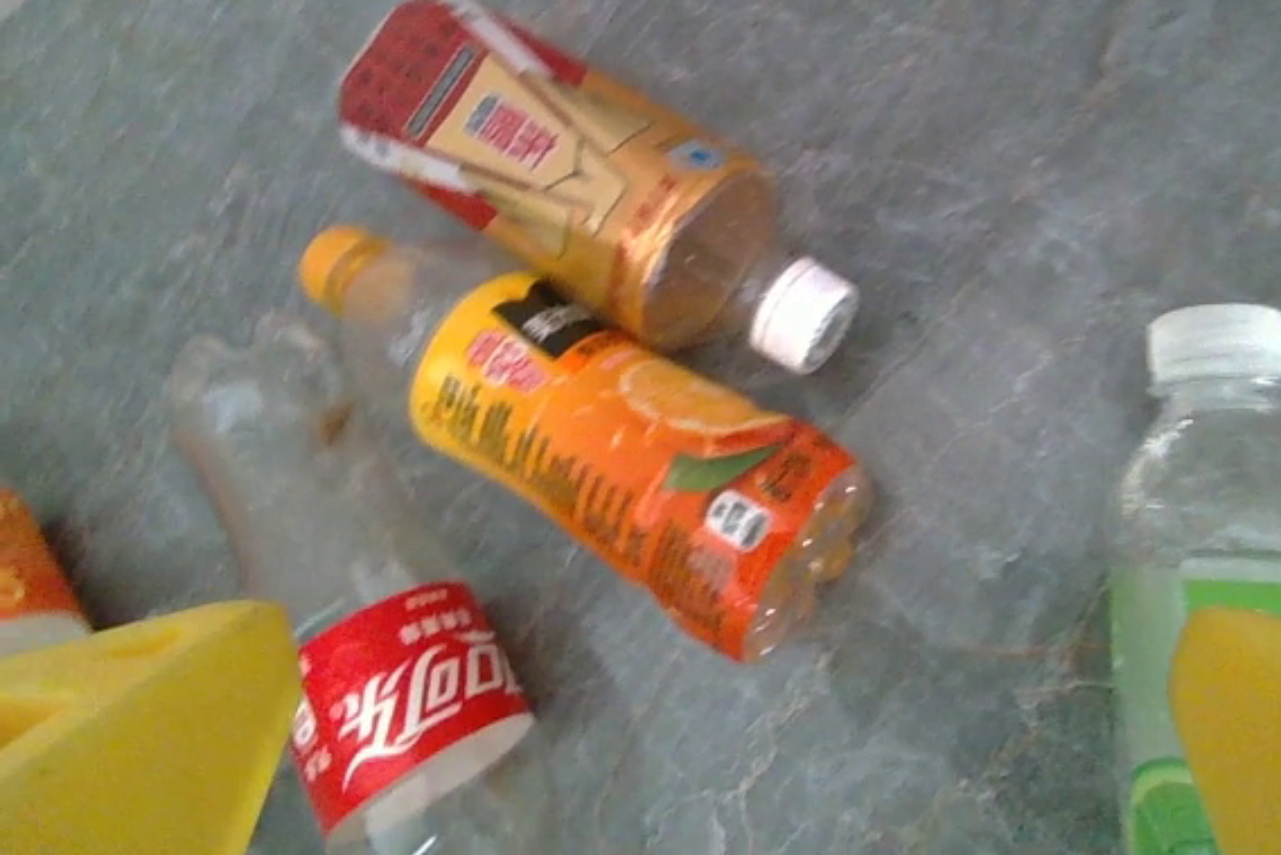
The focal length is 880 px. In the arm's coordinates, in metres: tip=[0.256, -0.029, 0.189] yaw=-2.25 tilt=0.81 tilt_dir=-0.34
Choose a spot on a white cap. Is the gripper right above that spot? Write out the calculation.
White cap: at (804, 316)
Where the gripper would land: (937, 609)
Error right in the image ≈ -0.026 m
Error up in the image ≈ 0.077 m
Image right, in the arm's axes = (cos(yaw), sin(yaw)) = (cos(-2.25), sin(-2.25)) = (-0.628, -0.778)
Image up, in the arm's axes = (-sin(yaw), cos(yaw)) = (0.778, -0.628)
Move = error right × image right + error up × image up = -0.026 × (-0.628, -0.778) + 0.077 × (0.778, -0.628) = (0.076, -0.028) m
Target = tip + move = (0.256, -0.029) + (0.076, -0.028) = (0.332, -0.057) m
Length of the move = √(0.076² + (-0.028)²) = 0.081 m
Lined up (within 0.02 m)? 0.081 ≥ 0.02, so no
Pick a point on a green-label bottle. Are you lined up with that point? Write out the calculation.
Green-label bottle: at (1241, 569)
Where the gripper would land: (937, 609)
Error right in the image ≈ 0.071 m
Error up in the image ≈ 0.010 m
Image right, in the arm's axes = (cos(yaw), sin(yaw)) = (cos(-2.25), sin(-2.25)) = (-0.628, -0.778)
Image up, in the arm's axes = (-sin(yaw), cos(yaw)) = (0.778, -0.628)
Move = error right × image right + error up × image up = 0.071 × (-0.628, -0.778) + 0.010 × (0.778, -0.628) = (-0.037, -0.062) m
Target = tip + move = (0.256, -0.029) + (-0.037, -0.062) = (0.219, -0.091) m
Length of the move = √((-0.037)² + (-0.062)²) = 0.072 m
Lined up (within 0.02 m)? 0.072 ≥ 0.02, so no
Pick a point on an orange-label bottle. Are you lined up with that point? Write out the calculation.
Orange-label bottle: at (634, 456)
Where the gripper would land: (937, 609)
Error right in the image ≈ -0.066 m
Error up in the image ≈ 0.038 m
Image right, in the arm's axes = (cos(yaw), sin(yaw)) = (cos(-2.25), sin(-2.25)) = (-0.628, -0.778)
Image up, in the arm's axes = (-sin(yaw), cos(yaw)) = (0.778, -0.628)
Move = error right × image right + error up × image up = -0.066 × (-0.628, -0.778) + 0.038 × (0.778, -0.628) = (0.071, 0.027) m
Target = tip + move = (0.256, -0.029) + (0.071, 0.027) = (0.327, -0.002) m
Length of the move = √(0.071² + 0.027²) = 0.076 m
Lined up (within 0.02 m)? 0.076 ≥ 0.02, so no
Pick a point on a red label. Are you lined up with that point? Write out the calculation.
Red label: at (395, 693)
Where the gripper would land: (937, 609)
Error right in the image ≈ -0.136 m
Error up in the image ≈ -0.022 m
Image right, in the arm's axes = (cos(yaw), sin(yaw)) = (cos(-2.25), sin(-2.25)) = (-0.628, -0.778)
Image up, in the arm's axes = (-sin(yaw), cos(yaw)) = (0.778, -0.628)
Move = error right × image right + error up × image up = -0.136 × (-0.628, -0.778) + (-0.022) × (0.778, -0.628) = (0.068, 0.120) m
Target = tip + move = (0.256, -0.029) + (0.068, 0.120) = (0.324, 0.091) m
Length of the move = √(0.068² + 0.120²) = 0.138 m
Lined up (within 0.02 m)? 0.138 ≥ 0.02, so no
